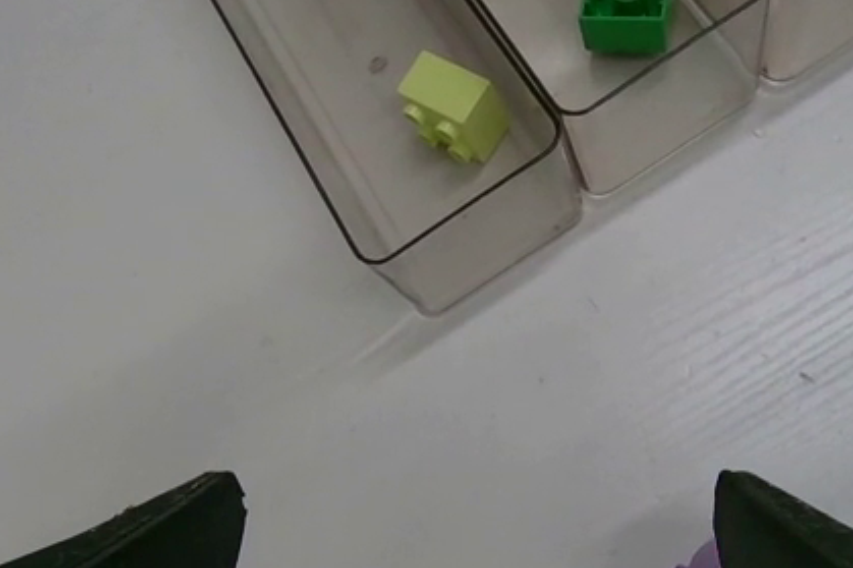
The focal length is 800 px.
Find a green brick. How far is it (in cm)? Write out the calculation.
Location: (630, 3)
Edge pixels: (583, 1), (674, 1)
Apparent size = 674 - 583 = 91 px
Physical size: about 3.4 cm
Depth = focal length * physical size / apparent size = 800 * 3.4 / 91 = 29.9 cm
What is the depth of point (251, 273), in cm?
33.3
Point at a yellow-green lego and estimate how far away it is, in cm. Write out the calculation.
Location: (452, 106)
Edge pixels: (403, 78), (501, 137)
Apparent size = sqrt((501 - 403)^2 + (137 - 78)^2) = 114 px
Physical size: about 4.2 cm
Depth = focal length * physical size / apparent size = 800 * 4.2 / 114 = 29.5 cm
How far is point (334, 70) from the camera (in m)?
0.344
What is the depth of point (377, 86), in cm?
33.7
